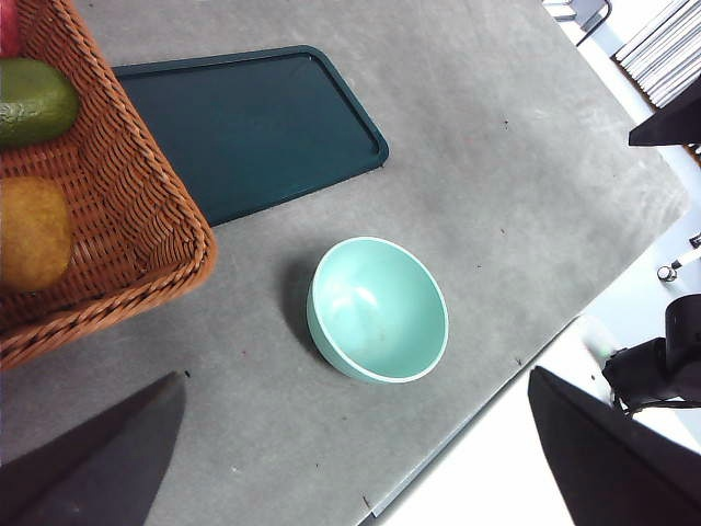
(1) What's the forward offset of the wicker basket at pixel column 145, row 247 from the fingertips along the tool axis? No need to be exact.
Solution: 231 mm.
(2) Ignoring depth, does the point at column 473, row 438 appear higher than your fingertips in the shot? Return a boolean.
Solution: False.
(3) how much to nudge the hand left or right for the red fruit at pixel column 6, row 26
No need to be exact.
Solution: 231 mm left.
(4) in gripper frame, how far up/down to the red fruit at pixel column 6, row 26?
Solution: 103 mm up.
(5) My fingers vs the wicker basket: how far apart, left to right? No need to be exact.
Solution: 153 mm left.
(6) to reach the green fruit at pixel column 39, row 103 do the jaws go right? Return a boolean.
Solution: False
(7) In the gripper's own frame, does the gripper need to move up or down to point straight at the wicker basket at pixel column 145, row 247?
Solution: Down.
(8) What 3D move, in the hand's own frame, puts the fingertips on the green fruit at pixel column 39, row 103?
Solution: 209 mm left; 55 mm up; 236 mm forward.
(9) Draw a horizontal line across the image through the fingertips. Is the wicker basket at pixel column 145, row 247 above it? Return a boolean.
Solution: True.
